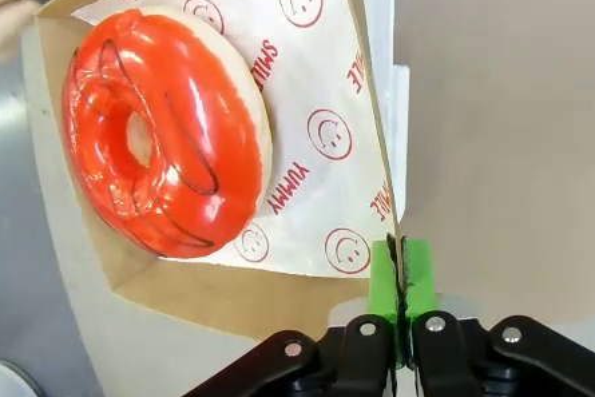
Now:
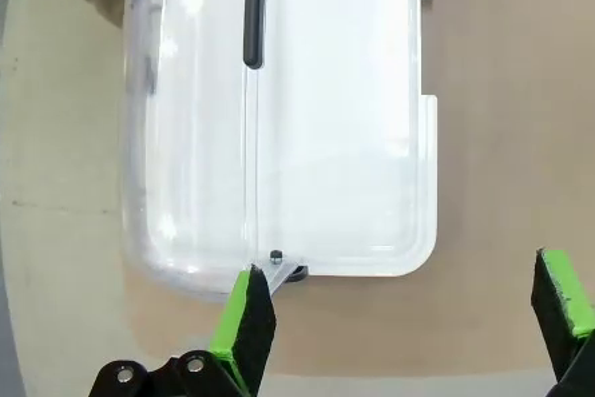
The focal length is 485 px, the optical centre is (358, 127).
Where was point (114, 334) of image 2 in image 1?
hidden
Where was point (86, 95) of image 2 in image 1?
hidden
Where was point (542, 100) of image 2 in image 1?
[529, 68]
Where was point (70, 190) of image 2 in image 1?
hidden
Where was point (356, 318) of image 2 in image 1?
hidden
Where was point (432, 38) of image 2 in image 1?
out of view
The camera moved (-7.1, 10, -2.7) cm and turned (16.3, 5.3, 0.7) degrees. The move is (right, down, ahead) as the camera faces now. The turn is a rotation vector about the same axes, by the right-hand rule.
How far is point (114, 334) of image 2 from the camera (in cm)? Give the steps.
Same point in image 1: hidden, so can't triangulate
Depth by eye: about 139.3 cm
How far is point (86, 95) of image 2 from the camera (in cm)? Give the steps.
Same point in image 1: hidden, so can't triangulate
Depth by eye: about 141.1 cm
